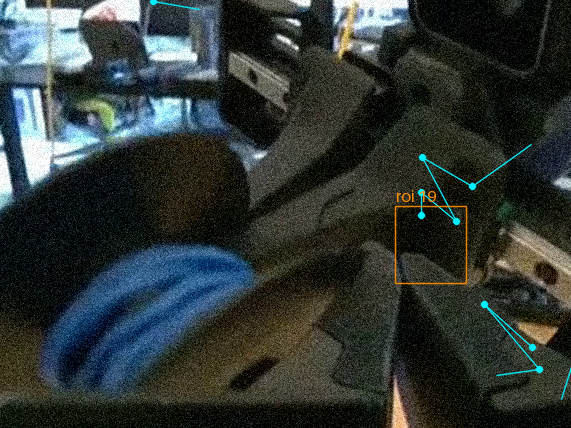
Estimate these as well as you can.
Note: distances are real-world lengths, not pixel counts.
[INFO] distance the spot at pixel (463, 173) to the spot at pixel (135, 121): 352 centimeters
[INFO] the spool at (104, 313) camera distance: 11 centimeters
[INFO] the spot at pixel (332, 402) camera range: 4 centimeters
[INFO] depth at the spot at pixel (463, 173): 13 centimeters
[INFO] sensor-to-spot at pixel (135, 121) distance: 347 centimeters
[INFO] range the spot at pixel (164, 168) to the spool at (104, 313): 3 centimeters
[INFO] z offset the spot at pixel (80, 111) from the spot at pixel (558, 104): 319 centimeters
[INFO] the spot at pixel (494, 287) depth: 59 centimeters
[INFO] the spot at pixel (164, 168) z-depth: 11 centimeters
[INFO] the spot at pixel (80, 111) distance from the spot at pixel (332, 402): 357 centimeters
